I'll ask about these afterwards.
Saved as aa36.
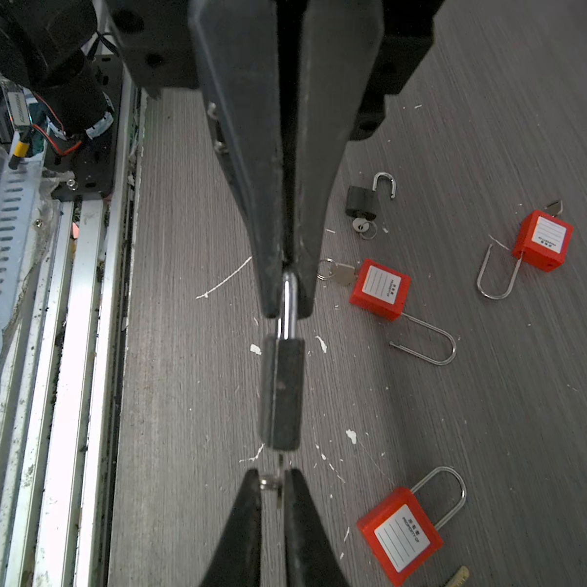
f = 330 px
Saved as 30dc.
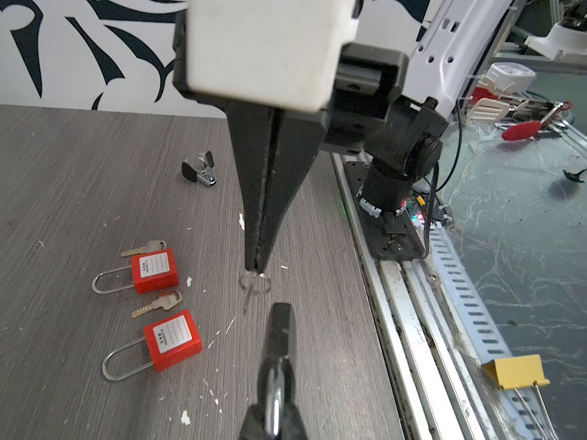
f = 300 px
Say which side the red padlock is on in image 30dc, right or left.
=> left
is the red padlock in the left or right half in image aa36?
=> right
